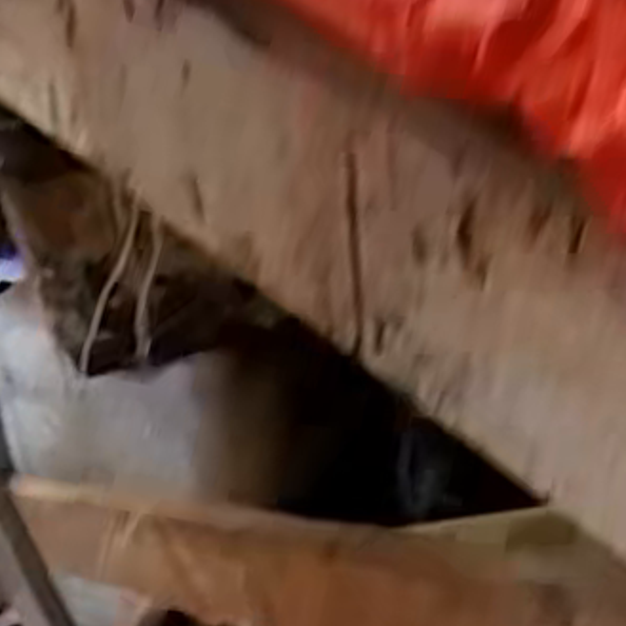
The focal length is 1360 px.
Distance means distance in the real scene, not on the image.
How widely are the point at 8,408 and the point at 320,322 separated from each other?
2.536 ft

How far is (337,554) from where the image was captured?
18.14 inches

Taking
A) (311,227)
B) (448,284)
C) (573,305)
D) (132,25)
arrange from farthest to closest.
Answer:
(132,25) > (311,227) > (448,284) > (573,305)

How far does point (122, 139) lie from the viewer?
1.603 feet

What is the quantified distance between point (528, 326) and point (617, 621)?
0.258 feet

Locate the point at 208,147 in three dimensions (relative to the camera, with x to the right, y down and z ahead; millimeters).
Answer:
(-34, -53, 442)

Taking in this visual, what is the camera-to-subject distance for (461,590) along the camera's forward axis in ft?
1.305

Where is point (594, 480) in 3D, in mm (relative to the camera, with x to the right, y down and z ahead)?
(69, 41, 333)

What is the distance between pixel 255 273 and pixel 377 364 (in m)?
0.063

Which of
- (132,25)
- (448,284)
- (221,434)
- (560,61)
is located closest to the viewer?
(560,61)

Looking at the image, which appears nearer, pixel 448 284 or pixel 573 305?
pixel 573 305

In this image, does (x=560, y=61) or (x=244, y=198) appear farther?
(x=244, y=198)

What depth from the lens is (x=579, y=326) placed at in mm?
319

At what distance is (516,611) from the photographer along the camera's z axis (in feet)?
1.247

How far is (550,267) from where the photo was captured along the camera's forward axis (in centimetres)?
32.3

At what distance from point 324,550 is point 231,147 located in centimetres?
14.4

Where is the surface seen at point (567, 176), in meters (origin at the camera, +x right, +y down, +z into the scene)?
(0.044, -0.024, 0.240)

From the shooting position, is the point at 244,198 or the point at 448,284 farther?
the point at 244,198

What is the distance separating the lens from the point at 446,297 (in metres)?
0.358

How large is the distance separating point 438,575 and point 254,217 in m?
0.125

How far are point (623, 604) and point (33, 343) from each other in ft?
2.510

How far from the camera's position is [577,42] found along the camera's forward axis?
0.227 metres

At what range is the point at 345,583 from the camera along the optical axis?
1.494 feet
